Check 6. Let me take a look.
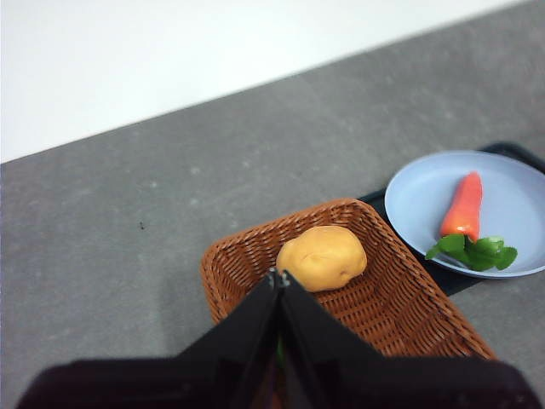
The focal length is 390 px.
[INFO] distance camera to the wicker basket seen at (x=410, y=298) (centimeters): 36.2
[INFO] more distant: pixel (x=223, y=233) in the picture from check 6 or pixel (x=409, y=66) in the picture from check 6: pixel (x=409, y=66) in the picture from check 6
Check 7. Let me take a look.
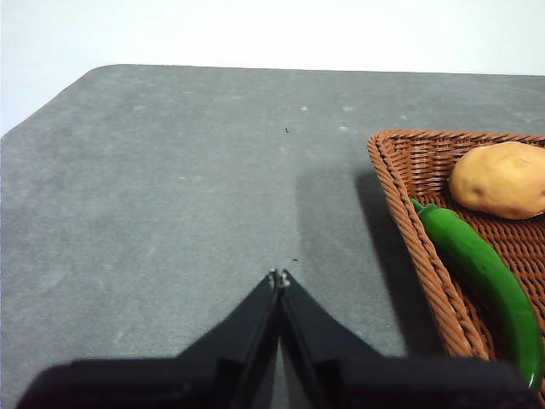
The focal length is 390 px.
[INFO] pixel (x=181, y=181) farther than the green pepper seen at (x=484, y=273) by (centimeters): 14.4
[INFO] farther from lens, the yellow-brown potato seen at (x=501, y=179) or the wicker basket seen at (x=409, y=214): yellow-brown potato
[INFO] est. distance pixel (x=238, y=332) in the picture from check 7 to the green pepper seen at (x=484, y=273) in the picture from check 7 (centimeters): 21.1
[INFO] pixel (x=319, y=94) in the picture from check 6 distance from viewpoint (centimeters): 72.5
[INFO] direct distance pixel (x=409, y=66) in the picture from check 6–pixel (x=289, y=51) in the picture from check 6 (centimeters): 23.2
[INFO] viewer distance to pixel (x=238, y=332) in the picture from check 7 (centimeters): 8.9
